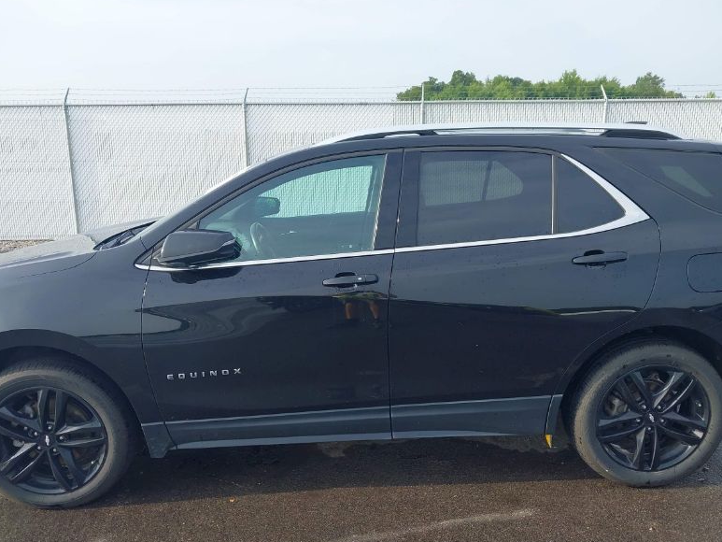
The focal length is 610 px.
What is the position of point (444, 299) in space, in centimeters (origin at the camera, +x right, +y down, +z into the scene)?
(40, 14, 292)

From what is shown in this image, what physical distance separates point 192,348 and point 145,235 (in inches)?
24.4

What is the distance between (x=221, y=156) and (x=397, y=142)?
33.3 feet

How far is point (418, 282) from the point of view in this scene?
292 cm

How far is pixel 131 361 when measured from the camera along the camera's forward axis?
2.94 meters

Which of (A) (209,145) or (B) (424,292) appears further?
(A) (209,145)

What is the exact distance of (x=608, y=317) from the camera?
9.65 ft

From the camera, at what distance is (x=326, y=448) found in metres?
3.78

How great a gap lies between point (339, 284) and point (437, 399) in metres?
0.77

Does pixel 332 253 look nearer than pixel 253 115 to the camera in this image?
Yes

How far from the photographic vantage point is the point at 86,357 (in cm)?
295

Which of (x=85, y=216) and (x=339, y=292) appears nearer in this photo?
(x=339, y=292)

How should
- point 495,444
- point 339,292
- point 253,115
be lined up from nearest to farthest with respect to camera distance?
point 339,292 < point 495,444 < point 253,115

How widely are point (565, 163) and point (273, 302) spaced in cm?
163

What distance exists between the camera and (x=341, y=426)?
3.04 meters

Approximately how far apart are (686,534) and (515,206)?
1745 millimetres

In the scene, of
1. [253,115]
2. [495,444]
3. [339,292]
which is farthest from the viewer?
[253,115]

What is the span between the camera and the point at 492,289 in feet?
9.62

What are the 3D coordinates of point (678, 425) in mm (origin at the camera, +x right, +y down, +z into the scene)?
(1660, 808, 3151)

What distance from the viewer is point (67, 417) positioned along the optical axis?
122 inches

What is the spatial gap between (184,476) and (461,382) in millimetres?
1680

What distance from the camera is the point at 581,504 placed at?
121 inches

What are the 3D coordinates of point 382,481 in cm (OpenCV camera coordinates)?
(12, 116, 335)
